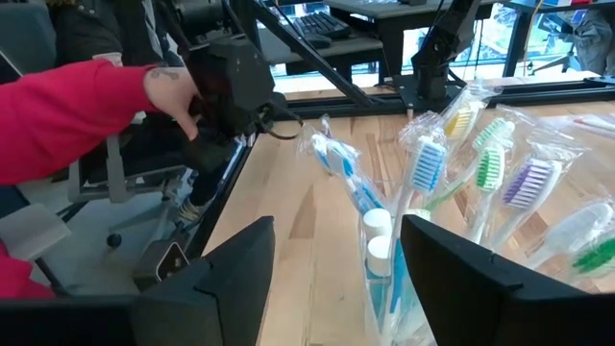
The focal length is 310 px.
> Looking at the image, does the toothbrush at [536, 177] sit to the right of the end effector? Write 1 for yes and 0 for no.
1
